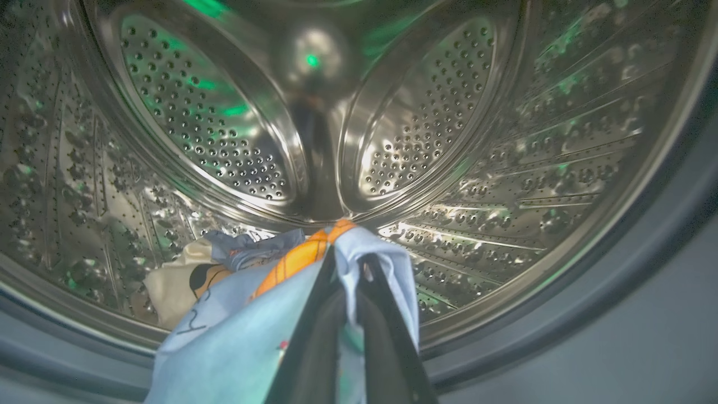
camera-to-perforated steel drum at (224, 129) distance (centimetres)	36.2
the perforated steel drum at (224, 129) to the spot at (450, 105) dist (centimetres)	30.9
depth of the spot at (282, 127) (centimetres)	35.9
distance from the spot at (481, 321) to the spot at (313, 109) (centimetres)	29.6
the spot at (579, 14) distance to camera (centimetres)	26.3
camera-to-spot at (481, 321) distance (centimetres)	18.1
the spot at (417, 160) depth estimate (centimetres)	42.3
